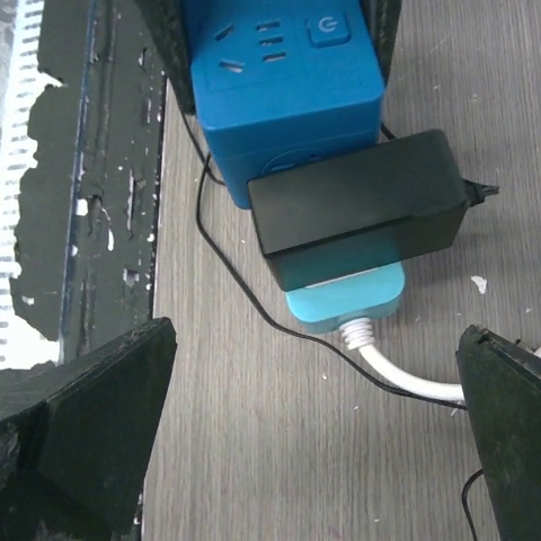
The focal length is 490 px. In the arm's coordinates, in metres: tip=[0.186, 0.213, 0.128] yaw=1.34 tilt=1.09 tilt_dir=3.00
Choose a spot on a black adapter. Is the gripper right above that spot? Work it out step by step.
Black adapter: pixel (357, 211)
Going straight down, the gripper lands at: (357, 355)
Offset right in the image ≈ 0.014 m
Offset up in the image ≈ 0.040 m
Image right, in the arm's axes = (cos(yaw), sin(yaw)) = (cos(1.34), sin(1.34)) = (0.229, 0.973)
Image up, in the arm's axes = (-sin(yaw), cos(yaw)) = (-0.973, 0.229)
Move = offset right × image right + offset up × image up = 0.014 × (0.229, 0.973) + 0.040 × (-0.973, 0.229) = (-0.036, 0.023) m
Goal = tip + move = (0.186, 0.213) + (-0.036, 0.023) = (0.150, 0.236) m
Distance to move = √((-0.036)² + 0.023²) = 0.043 m
Lined up (within 0.02 m)? 0.043 ≥ 0.02, so no
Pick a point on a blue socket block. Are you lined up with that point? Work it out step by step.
Blue socket block: pixel (284, 68)
Going straight down, the gripper lands at: (357, 355)
Offset right in the image ≈ -0.006 m
Offset up in the image ≈ 0.083 m
Image right, in the arm's axes = (cos(yaw), sin(yaw)) = (cos(1.34), sin(1.34)) = (0.229, 0.973)
Image up, in the arm's axes = (-sin(yaw), cos(yaw)) = (-0.973, 0.229)
Move = offset right × image right + offset up × image up = -0.006 × (0.229, 0.973) + 0.083 × (-0.973, 0.229) = (-0.082, 0.013) m
Goal = tip + move = (0.186, 0.213) + (-0.082, 0.013) = (0.104, 0.226) m
Distance to move = √((-0.082)² + 0.013²) = 0.083 m
Lined up (within 0.02 m)? 0.083 ≥ 0.02, so no
